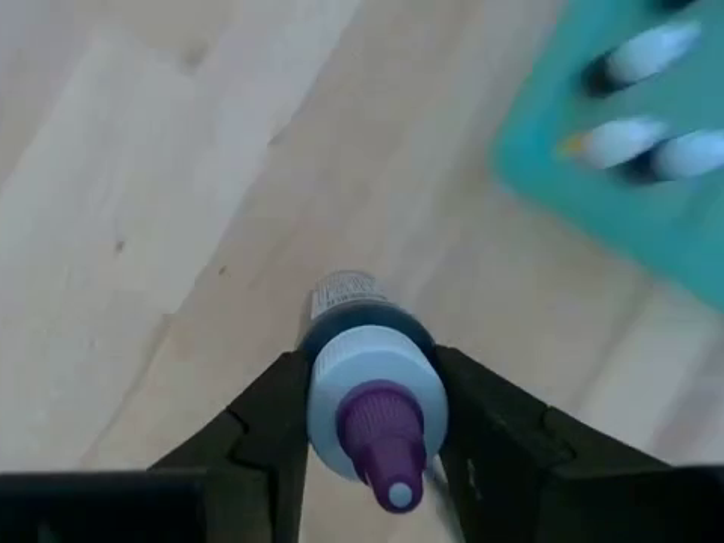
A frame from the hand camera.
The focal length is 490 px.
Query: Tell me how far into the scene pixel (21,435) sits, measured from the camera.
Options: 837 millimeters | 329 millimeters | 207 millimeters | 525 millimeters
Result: 207 millimeters
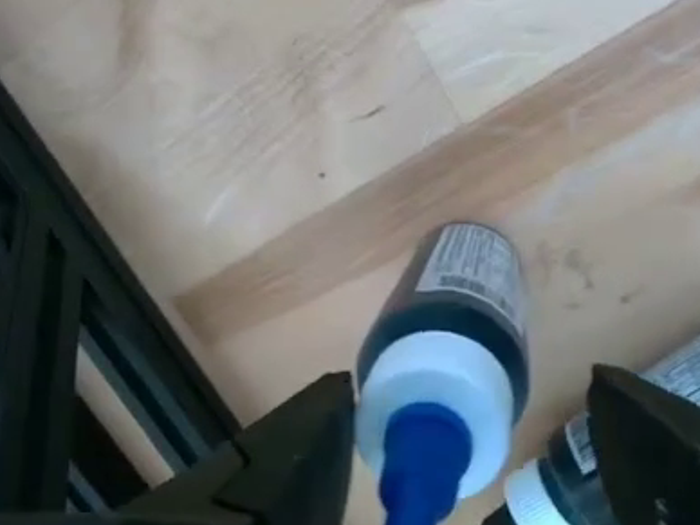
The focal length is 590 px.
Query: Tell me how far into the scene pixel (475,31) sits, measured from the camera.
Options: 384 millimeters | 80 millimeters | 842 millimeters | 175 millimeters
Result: 175 millimeters
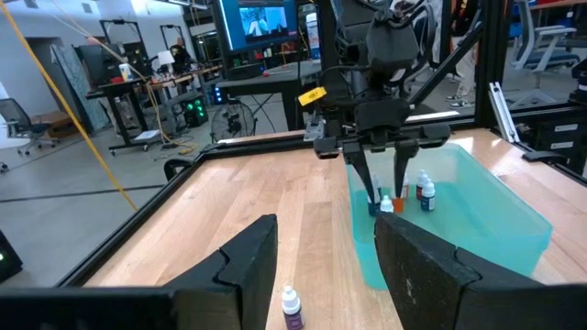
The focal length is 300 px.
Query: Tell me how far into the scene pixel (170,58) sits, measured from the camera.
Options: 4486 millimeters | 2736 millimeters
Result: 4486 millimeters
